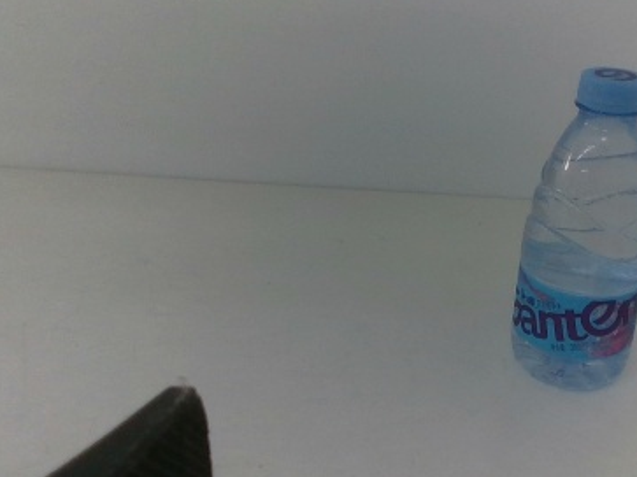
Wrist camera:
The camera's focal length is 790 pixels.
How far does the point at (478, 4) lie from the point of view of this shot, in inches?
22.1
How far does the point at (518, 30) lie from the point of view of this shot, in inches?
22.3
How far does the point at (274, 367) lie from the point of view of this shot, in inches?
16.6
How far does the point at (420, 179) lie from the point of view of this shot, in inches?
25.0
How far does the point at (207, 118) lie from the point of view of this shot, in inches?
25.2
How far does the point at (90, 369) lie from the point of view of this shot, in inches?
16.5
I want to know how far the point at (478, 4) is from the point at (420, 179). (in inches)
5.7
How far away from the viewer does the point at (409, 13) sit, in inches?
22.6
